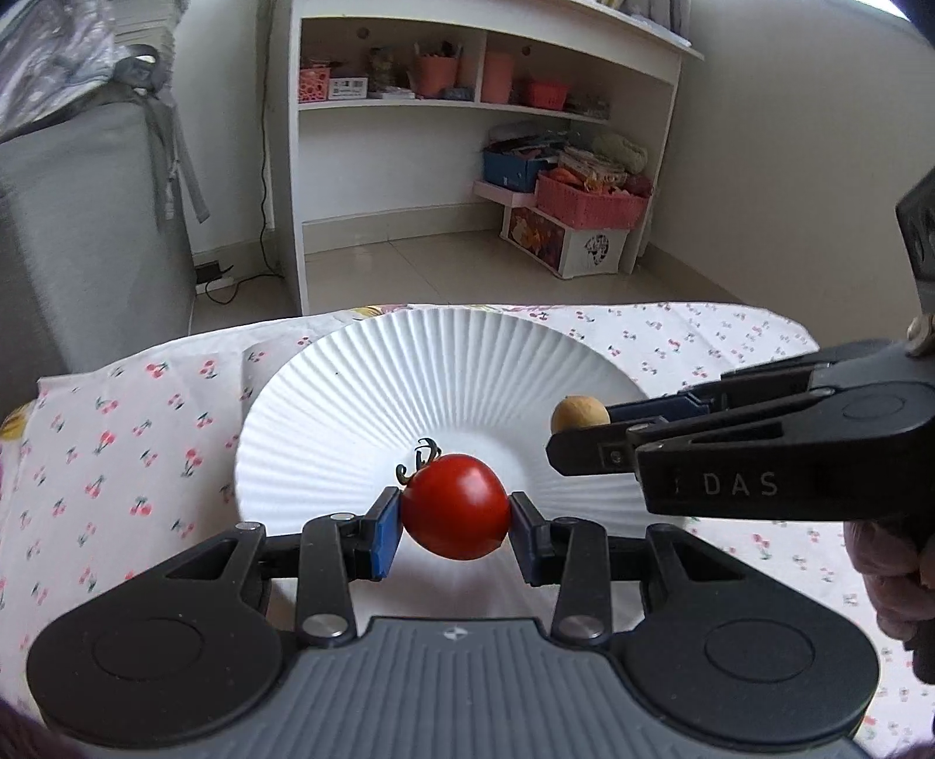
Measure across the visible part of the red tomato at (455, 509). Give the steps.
Physical size: about 3.4 cm
Endpoints: (413, 538), (499, 481)
Apparent size = sqrt((499 - 413)^2 + (538 - 481)^2) = 103 px
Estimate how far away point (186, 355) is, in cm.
27.7
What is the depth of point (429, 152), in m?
1.14
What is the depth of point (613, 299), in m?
1.12
